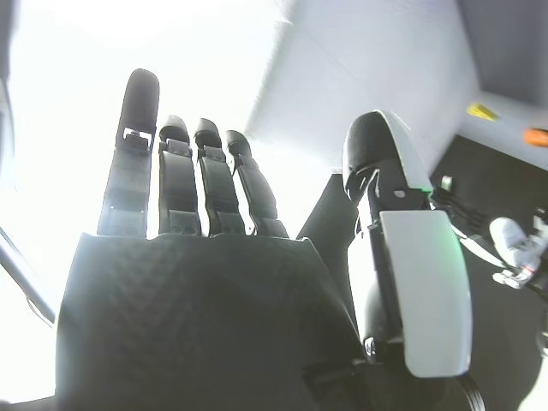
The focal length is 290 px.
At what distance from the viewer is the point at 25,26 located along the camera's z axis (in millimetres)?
304

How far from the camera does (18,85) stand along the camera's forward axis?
0.328 metres
